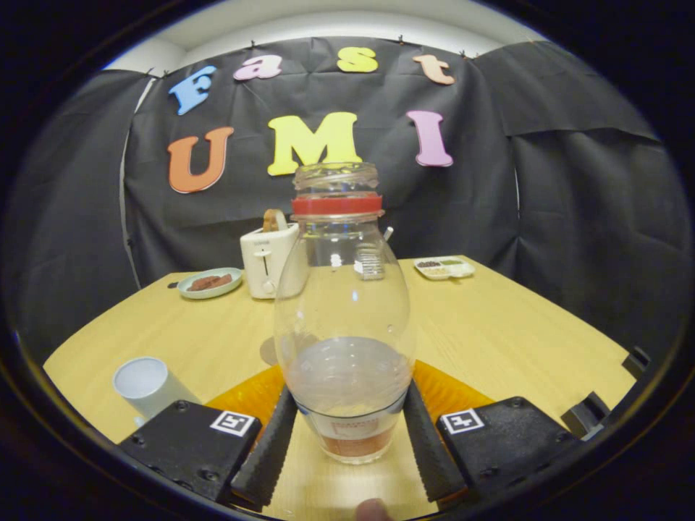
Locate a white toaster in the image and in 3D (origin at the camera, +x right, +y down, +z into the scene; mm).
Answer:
(265, 262), at (-172, 3, 478)

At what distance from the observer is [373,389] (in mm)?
85

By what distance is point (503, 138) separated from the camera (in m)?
0.752

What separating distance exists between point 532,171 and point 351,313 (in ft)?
3.563

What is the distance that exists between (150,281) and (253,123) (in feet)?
3.165

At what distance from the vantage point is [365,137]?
0.774 meters

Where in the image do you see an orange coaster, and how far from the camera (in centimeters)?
[247, 394], 8.9 centimeters

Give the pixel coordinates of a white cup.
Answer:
(144, 383)

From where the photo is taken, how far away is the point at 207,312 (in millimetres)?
433

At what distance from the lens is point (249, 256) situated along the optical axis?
477mm

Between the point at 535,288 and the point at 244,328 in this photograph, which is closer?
the point at 244,328

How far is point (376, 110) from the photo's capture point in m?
0.755

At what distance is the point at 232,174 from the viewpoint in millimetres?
790

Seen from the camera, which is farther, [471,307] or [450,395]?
[471,307]

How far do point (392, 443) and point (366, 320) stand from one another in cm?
18.8

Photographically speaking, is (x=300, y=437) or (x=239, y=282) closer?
(x=300, y=437)

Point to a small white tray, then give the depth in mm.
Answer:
[443, 268], 568 mm

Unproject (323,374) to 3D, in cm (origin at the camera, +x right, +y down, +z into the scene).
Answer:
(-1.0, 5.2, 8.4)

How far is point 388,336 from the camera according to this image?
0.088 m

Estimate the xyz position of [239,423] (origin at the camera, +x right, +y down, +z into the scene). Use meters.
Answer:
(-0.040, 0.068, 0.059)

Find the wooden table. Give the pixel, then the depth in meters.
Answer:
(515, 340), 0.274 meters

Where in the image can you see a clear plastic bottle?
(344, 319)
